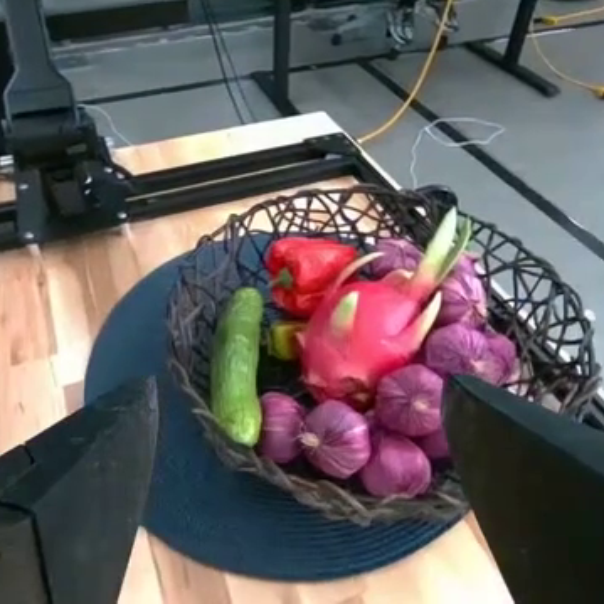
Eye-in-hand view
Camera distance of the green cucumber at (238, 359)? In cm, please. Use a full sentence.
From the viewpoint of this photo, the green cucumber at (238, 359) is 39.0 centimetres away.
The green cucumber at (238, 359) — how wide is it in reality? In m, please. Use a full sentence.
The span of the green cucumber at (238, 359) from edge to edge is 0.034 metres.
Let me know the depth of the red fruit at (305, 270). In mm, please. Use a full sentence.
Looking through the camera, the red fruit at (305, 270) is about 461 millimetres away.
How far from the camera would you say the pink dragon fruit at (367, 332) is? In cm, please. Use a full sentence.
Measured from the camera, the pink dragon fruit at (367, 332) is 38.7 centimetres away.
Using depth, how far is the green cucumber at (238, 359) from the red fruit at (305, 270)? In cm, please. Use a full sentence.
The 3D distance between the green cucumber at (238, 359) and the red fruit at (305, 270) comes to 11.2 centimetres.
